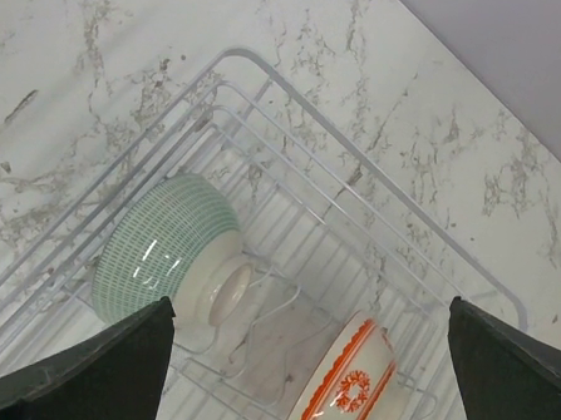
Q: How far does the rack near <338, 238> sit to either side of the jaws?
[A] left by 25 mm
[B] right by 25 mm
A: B
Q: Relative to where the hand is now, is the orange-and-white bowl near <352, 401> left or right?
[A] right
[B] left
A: A
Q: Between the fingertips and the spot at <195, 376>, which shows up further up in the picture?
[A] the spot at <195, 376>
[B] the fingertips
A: B
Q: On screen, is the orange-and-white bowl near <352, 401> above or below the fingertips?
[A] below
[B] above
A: A
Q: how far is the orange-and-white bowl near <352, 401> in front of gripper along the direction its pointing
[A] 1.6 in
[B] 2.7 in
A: A
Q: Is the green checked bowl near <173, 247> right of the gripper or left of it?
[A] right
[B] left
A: B
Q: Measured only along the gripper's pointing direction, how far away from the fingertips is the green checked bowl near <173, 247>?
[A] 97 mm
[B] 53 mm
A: A
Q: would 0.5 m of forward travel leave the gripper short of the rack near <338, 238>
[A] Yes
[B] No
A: B
